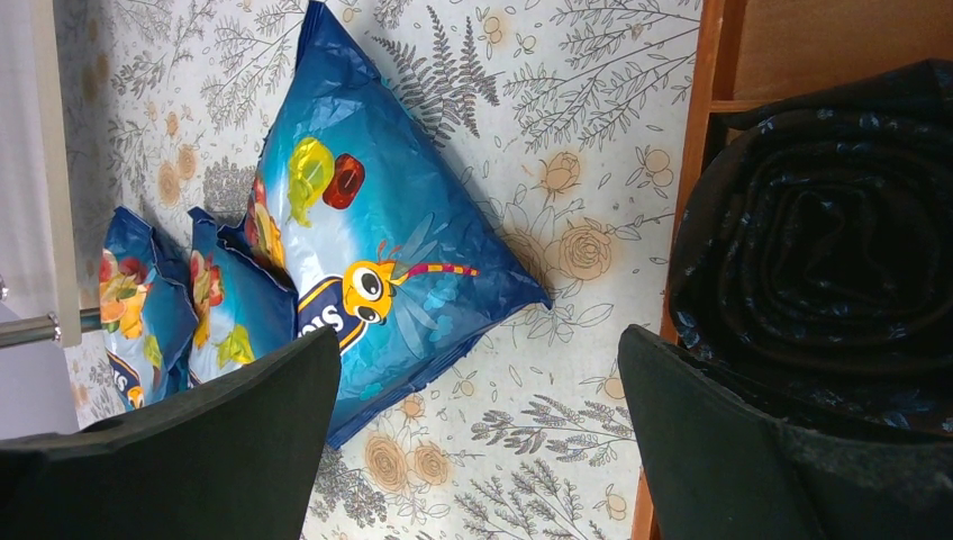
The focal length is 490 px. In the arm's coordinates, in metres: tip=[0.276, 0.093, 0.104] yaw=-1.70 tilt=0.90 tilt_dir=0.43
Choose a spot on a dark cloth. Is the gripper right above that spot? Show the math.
Dark cloth: at (811, 275)
Spot straight below the gripper: (597, 288)
Error right in the picture ~ 0.084 m
Error up in the picture ~ 0.017 m
Picture right, in the arm's axes = (cos(yaw), sin(yaw)) = (cos(-1.70), sin(-1.70)) = (-0.129, -0.992)
Picture up, in the arm's axes = (-sin(yaw), cos(yaw)) = (0.992, -0.129)
Move = error right * picture right + error up * picture up = 0.084 * (-0.129, -0.992) + 0.017 * (0.992, -0.129) = (0.006, -0.086) m
New position = tip + move = (0.276, 0.093) + (0.006, -0.086) = (0.282, 0.007) m
Length of the move = sqrt(0.006**2 + (-0.086)**2) = 0.086 m
Lined up (within 0.02 m)? 0.086 >= 0.02, so no
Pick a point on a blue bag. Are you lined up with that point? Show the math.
Blue bag: at (365, 219)
Spot straight below the gripper: (597, 288)
Error right in the picture ~ -0.107 m
Error up in the picture ~ 0.032 m
Picture right, in the arm's axes = (cos(yaw), sin(yaw)) = (cos(-1.70), sin(-1.70)) = (-0.129, -0.992)
Picture up, in the arm's axes = (-sin(yaw), cos(yaw)) = (0.992, -0.129)
Move = error right * picture right + error up * picture up = -0.107 * (-0.129, -0.992) + 0.032 * (0.992, -0.129) = (0.046, 0.102) m
New position = tip + move = (0.276, 0.093) + (0.046, 0.102) = (0.322, 0.195) m
Length of the move = sqrt(0.046**2 + 0.102**2) = 0.112 m
Lined up (within 0.02 m)? 0.112 >= 0.02, so no
